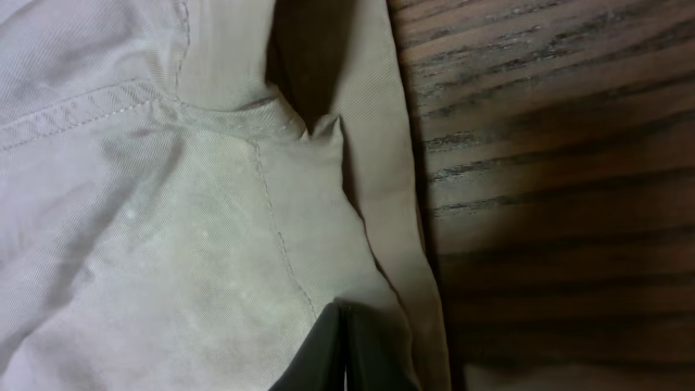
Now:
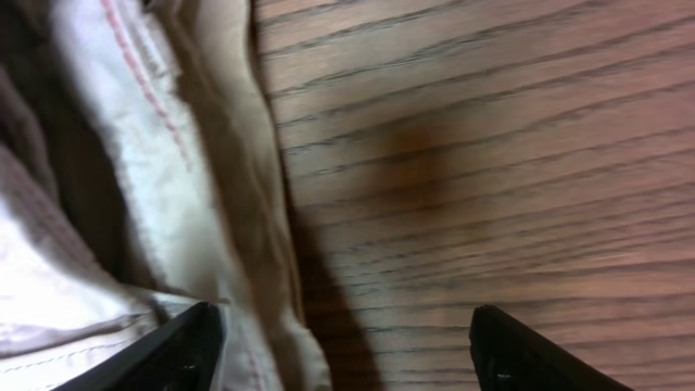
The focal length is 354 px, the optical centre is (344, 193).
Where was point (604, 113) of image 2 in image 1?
out of view
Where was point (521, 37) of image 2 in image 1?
out of view
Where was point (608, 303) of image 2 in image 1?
out of view
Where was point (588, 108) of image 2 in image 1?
out of view
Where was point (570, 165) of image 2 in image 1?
out of view
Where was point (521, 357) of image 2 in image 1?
on the gripper
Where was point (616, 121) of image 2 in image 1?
out of view
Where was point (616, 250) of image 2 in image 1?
out of view
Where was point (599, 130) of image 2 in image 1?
out of view
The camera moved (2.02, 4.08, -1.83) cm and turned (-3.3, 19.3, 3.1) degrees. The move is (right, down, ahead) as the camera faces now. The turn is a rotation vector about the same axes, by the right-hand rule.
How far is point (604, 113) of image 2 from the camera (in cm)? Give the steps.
Match in image 1: out of view, so can't triangulate
Depth ≈ 10.8 cm
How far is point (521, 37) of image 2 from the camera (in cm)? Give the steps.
Match in image 1: out of view, so can't triangulate
Depth ≈ 10.5 cm
